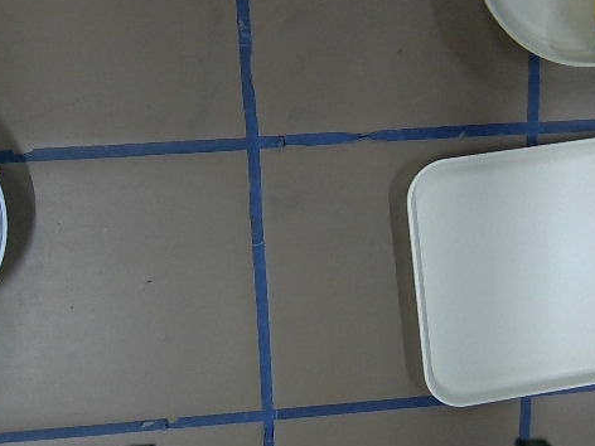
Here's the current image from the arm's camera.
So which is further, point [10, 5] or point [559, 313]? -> point [559, 313]
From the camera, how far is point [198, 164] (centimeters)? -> 47.7 cm
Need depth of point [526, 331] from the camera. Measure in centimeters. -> 52.1 cm
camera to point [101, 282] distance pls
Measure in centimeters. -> 48.3 cm
